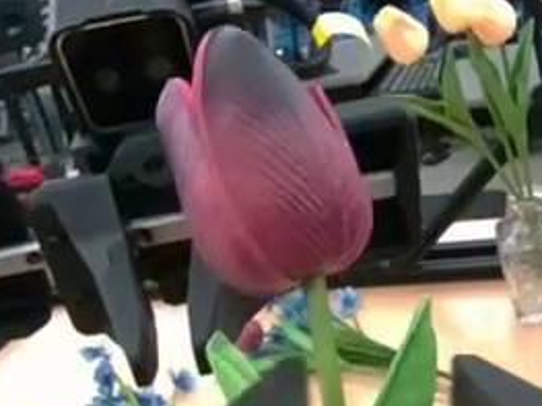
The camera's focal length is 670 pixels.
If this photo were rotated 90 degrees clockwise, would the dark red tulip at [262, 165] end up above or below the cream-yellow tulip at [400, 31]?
above
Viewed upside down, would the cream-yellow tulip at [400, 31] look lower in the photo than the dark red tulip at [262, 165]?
yes
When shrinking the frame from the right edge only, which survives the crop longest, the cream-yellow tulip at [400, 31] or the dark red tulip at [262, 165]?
the dark red tulip
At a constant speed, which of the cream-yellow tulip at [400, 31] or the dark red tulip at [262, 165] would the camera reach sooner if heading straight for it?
the dark red tulip
